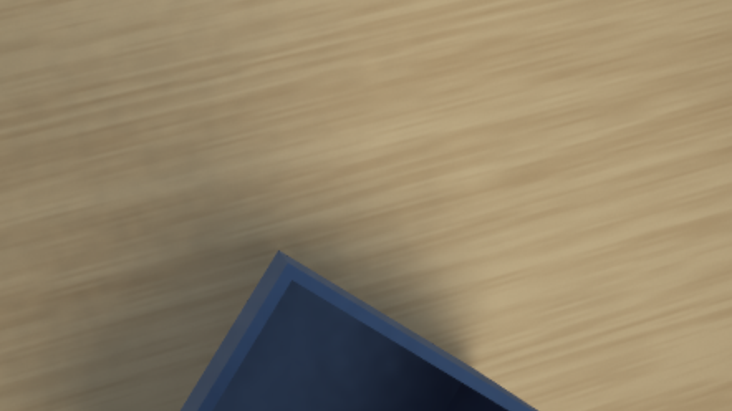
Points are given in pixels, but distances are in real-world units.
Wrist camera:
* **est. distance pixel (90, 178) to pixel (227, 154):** 1.7 inches
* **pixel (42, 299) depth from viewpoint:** 7.8 inches
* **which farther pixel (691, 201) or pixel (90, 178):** pixel (691, 201)
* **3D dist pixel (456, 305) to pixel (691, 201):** 3.6 inches
